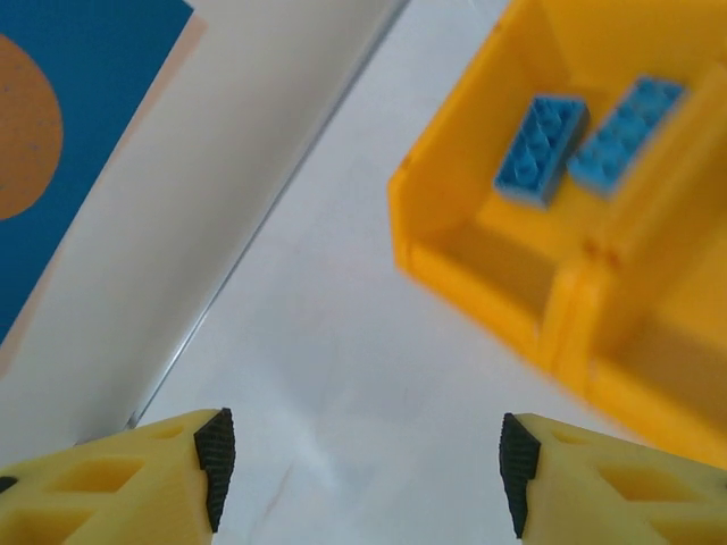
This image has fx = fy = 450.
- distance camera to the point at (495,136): 27.7 cm
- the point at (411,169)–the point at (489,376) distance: 13.1 cm
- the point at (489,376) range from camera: 26.7 cm
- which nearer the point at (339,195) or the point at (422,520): The point at (422,520)
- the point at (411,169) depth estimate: 25.1 cm
